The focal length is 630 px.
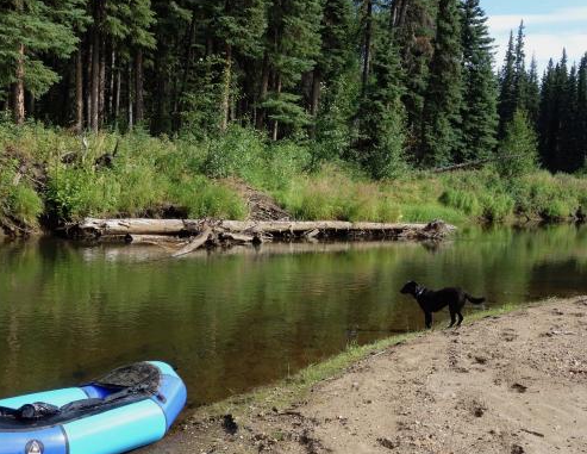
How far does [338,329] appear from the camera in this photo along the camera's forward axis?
11164mm

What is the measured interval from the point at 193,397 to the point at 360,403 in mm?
2197

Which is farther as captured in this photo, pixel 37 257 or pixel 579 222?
pixel 579 222

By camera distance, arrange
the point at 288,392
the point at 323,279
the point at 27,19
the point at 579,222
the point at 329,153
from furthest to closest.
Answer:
the point at 579,222 > the point at 329,153 > the point at 27,19 > the point at 323,279 > the point at 288,392

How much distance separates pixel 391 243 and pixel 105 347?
17062mm

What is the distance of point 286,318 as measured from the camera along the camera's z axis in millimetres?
11751

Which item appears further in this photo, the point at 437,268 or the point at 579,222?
the point at 579,222

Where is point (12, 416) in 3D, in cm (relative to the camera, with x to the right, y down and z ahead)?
(-257, 173, 571)

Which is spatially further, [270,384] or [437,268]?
[437,268]

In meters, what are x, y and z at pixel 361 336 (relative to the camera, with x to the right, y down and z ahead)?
(1.15, 1.86, 10.71)

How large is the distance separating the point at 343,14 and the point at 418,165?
1130cm

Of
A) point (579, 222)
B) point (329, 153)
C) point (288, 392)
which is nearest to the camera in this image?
point (288, 392)

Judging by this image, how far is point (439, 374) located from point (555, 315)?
13.5 ft

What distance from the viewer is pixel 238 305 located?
12579mm

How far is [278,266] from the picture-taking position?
1795 centimetres

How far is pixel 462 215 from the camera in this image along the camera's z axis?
34559 mm

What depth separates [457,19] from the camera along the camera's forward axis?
46469mm

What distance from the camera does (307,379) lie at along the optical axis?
308 inches

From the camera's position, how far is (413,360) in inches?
324

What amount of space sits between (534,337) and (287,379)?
12.0ft

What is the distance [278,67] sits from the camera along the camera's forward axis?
36045mm

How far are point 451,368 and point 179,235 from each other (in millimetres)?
15469

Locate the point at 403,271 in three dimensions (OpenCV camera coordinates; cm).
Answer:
(308, 124, 1777)
